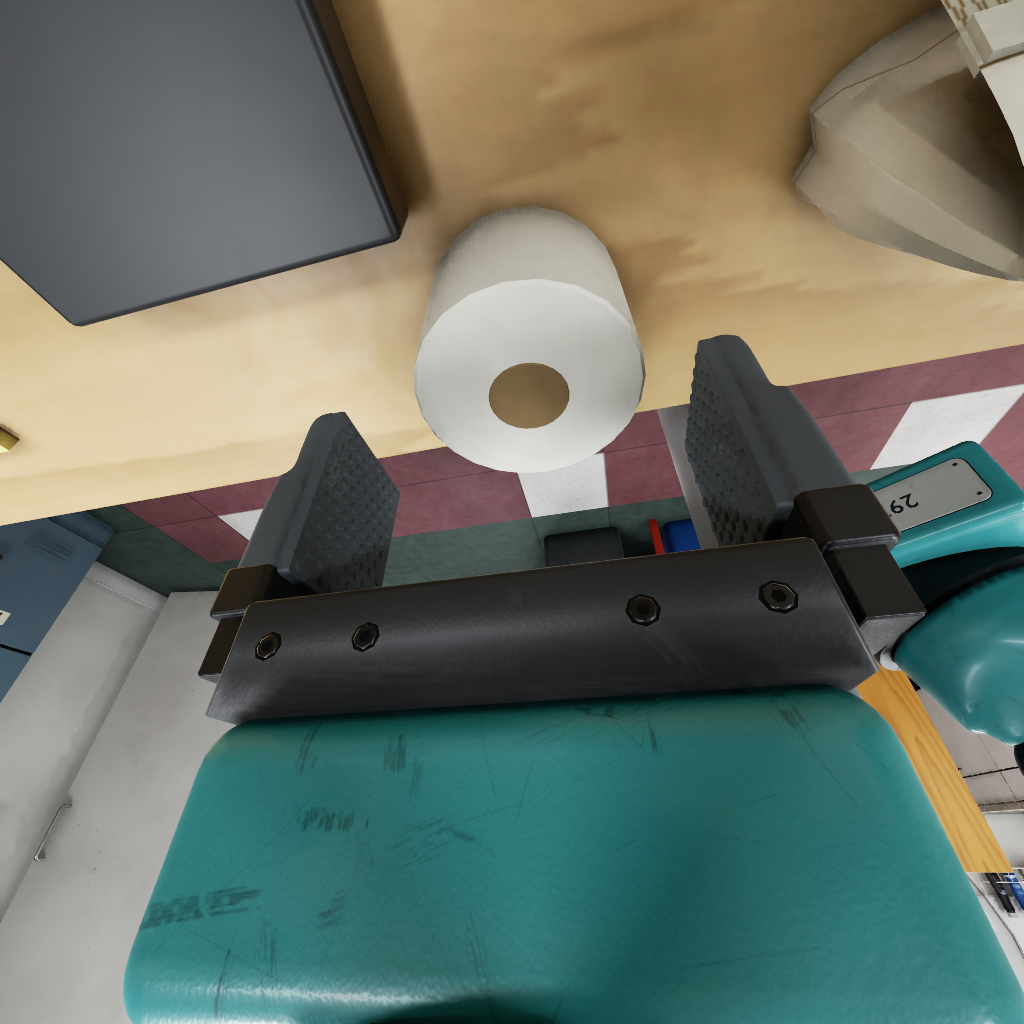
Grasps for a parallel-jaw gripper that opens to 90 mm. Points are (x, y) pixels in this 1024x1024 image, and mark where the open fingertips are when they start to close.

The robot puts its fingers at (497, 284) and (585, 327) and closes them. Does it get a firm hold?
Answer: No

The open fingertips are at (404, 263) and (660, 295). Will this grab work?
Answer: Yes

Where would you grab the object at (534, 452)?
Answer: [[398, 349], [658, 331]]

